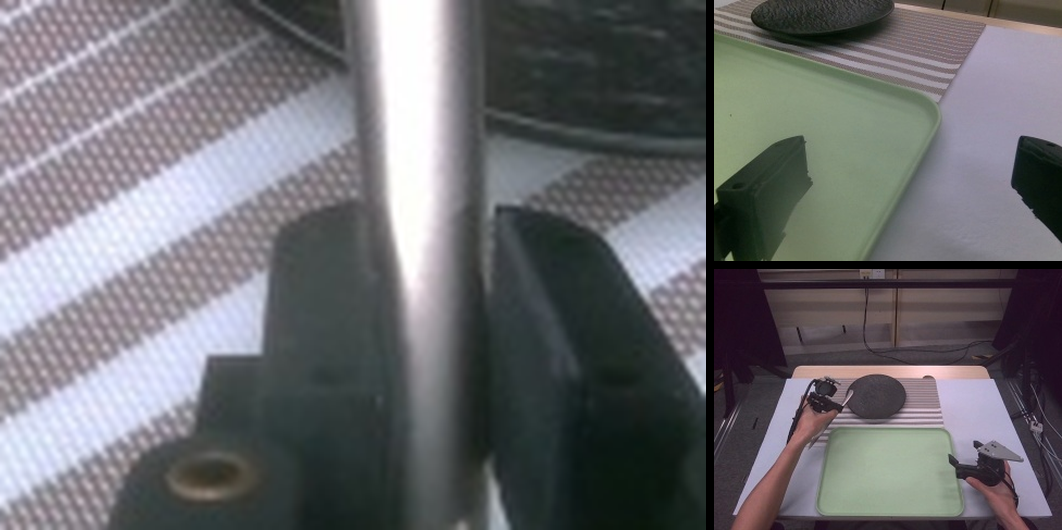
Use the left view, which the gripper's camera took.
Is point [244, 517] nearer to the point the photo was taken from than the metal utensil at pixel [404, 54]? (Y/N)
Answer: Y
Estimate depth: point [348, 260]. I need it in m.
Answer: 0.097 meters
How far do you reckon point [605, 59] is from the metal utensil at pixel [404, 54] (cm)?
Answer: 7.5 centimeters
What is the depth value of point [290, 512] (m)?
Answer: 0.069 meters
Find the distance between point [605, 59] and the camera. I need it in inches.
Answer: 6.4 inches
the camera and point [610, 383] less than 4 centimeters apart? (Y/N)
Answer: N
